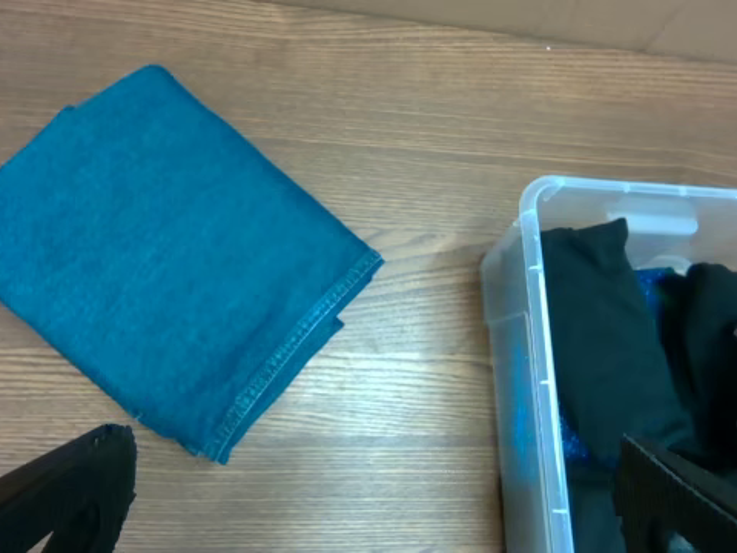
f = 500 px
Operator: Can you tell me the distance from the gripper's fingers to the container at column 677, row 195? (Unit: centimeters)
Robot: 40.1
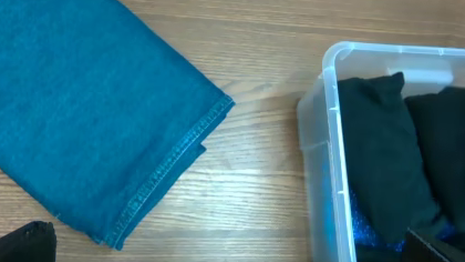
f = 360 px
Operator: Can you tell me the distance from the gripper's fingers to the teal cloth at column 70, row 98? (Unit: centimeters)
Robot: 34.8
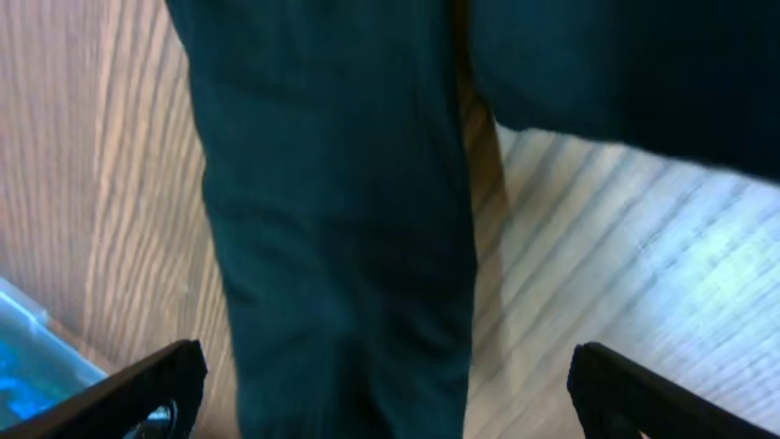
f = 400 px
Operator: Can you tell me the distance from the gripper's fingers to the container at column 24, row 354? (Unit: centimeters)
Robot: 33.8
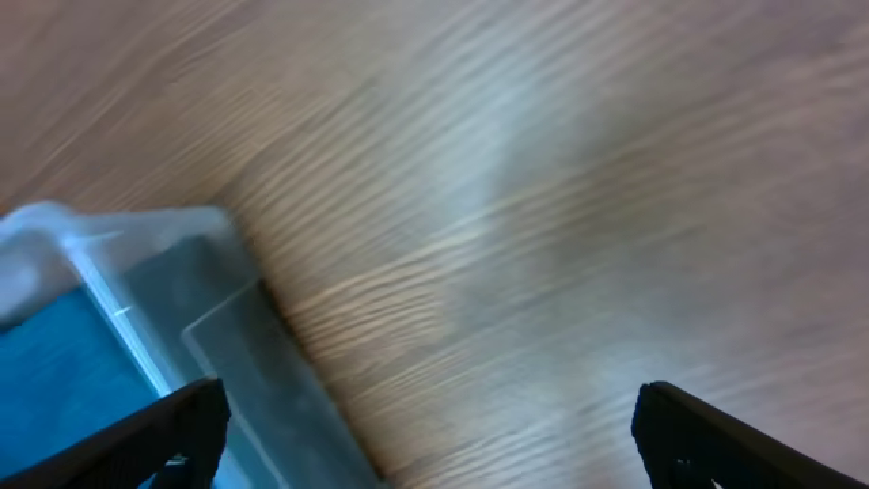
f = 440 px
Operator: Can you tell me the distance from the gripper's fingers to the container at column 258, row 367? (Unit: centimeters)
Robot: 26.4
